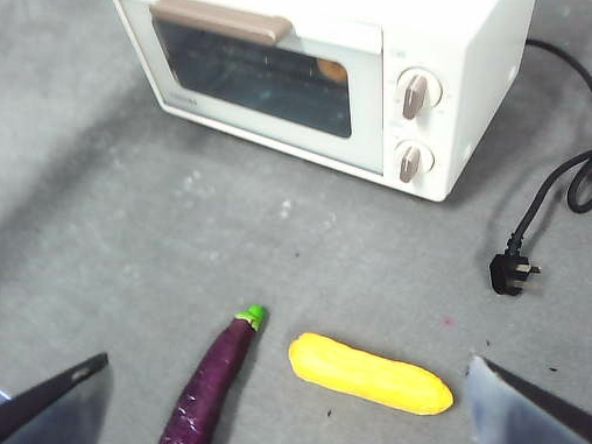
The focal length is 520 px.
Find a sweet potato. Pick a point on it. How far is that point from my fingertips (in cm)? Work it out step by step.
Where the fingertips would meet: pixel (289, 366), depth ≈ 13.4 cm
Sweet potato: pixel (204, 399), depth ≈ 41.9 cm
Ahead = object depth − fingertip depth = 41.9 − 13.4 = 28.5 cm
Right of the fingertips ≈ -6.8 cm
Down from the fingertips ≈ 8.1 cm
Distance = √(ahead² + right² + down²) = √(28.5² + (-6.8)² + 8.1²) = 30.4 cm
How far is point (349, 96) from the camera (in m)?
0.462
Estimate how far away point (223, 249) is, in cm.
54.2
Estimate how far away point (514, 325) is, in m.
0.455
